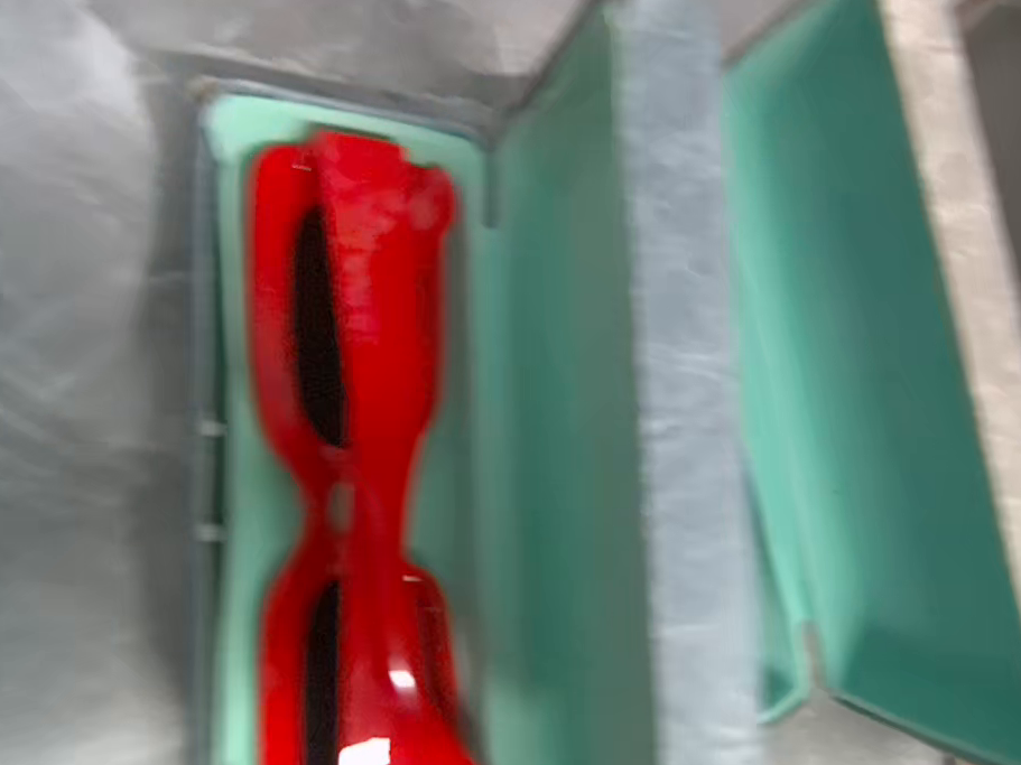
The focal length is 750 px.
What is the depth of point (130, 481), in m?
0.15
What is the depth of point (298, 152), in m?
0.16
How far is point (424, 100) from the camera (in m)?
0.19
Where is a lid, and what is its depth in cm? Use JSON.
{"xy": [920, 548], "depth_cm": 16.4}
